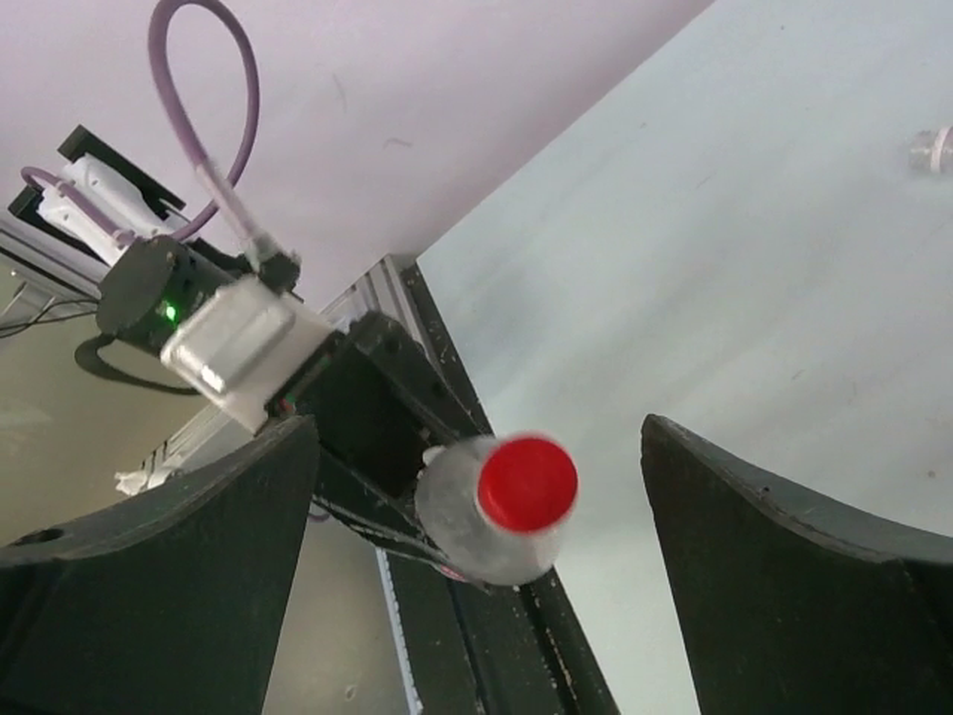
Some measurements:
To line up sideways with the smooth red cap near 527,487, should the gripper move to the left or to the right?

right

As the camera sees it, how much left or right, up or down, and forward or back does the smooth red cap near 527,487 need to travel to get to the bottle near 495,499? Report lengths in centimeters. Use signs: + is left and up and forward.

[+1, +0, +0]

